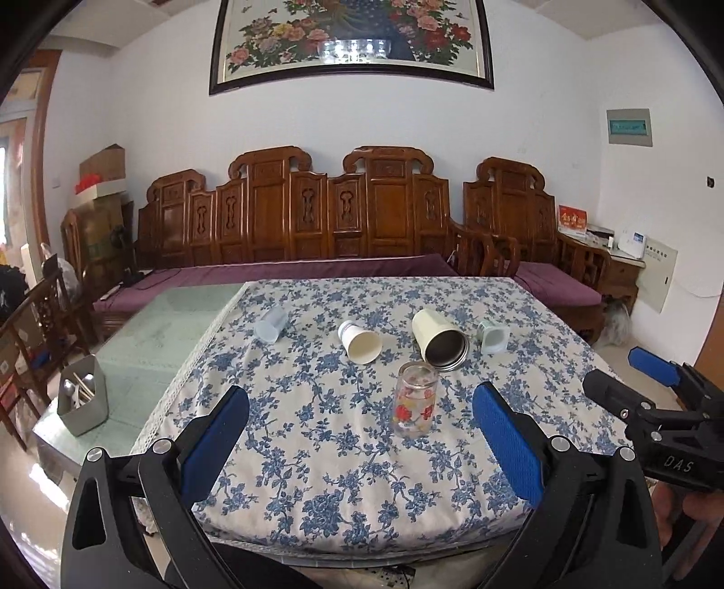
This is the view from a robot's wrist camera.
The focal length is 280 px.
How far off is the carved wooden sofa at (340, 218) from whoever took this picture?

approximately 59.9 inches

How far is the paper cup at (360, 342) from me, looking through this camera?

approximately 20.7 inches

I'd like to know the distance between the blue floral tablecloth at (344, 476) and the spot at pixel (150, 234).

approximately 79.5 inches

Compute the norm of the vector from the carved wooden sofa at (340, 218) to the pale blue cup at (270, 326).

approximately 42.5 inches

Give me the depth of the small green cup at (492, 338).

approximately 21.5 inches

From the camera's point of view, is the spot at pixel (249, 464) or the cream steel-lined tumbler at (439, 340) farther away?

the cream steel-lined tumbler at (439, 340)

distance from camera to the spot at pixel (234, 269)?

approximately 56.8 inches

